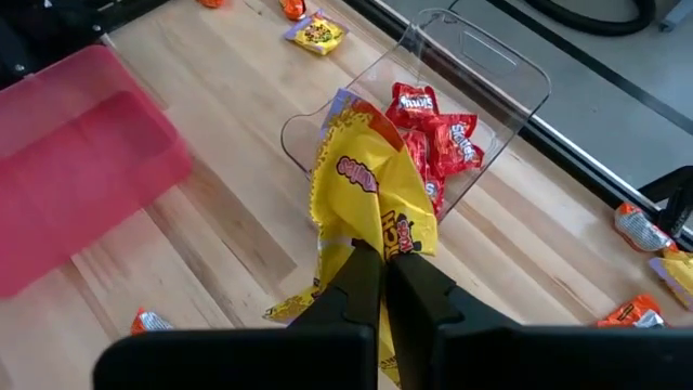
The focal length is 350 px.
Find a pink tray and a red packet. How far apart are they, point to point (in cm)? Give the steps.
Pink tray: pixel (94, 157), depth ≈ 42.9 cm
Red packet: pixel (415, 103), depth ≈ 44.6 cm
Offset across the image ≈ 40.3 cm
Depth offset = 44.6 − 42.9 = 1.7 cm
Straight-line distance = √(offset across the image² + depth offset²) = √(40.3² + 1.7²) = 40.3 cm
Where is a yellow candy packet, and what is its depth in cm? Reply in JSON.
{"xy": [316, 33], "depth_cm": 49.7}
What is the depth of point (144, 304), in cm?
36.3
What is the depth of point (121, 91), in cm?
46.6
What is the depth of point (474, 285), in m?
0.38
